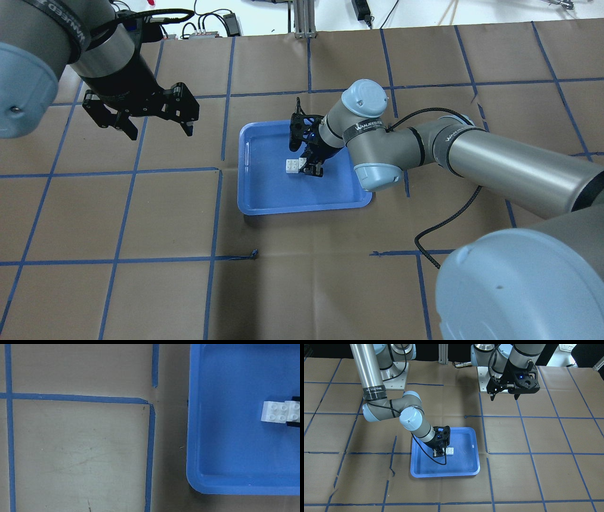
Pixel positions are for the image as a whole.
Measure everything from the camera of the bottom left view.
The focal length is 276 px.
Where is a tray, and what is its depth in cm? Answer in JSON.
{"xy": [235, 457], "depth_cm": 46.8}
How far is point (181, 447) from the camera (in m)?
0.470
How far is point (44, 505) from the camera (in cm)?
49.6
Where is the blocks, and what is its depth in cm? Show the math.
Position in the image: (286, 411)
Edges: (286, 401), (286, 422)
Size in pixels = 422 - 401 = 21 px
Real size ≈ 3.2 cm
Depth = focal length · real size / size in pixels = 276 · 3.2 / 21 = 42.1 cm
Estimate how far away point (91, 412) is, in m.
0.465
